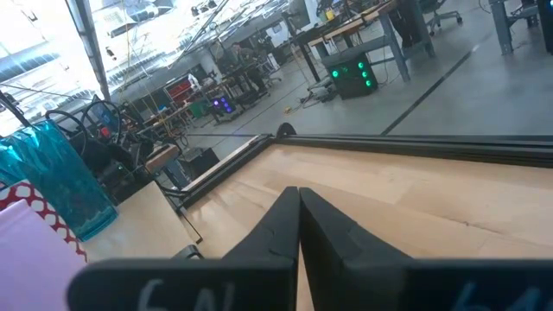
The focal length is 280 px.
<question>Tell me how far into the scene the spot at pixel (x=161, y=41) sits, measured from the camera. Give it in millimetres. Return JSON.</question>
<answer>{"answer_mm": 3671}</answer>
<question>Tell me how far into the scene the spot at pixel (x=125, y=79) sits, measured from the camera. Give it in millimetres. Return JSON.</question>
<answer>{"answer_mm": 3627}</answer>
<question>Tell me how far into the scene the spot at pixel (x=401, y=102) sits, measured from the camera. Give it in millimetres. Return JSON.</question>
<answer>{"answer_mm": 2498}</answer>
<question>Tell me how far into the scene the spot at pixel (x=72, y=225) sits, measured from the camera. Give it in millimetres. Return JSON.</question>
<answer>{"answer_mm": 376}</answer>
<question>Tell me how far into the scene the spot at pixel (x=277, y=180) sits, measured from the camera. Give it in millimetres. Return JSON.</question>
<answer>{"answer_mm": 600}</answer>
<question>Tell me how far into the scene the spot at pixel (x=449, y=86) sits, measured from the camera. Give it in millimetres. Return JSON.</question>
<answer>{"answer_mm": 2381}</answer>
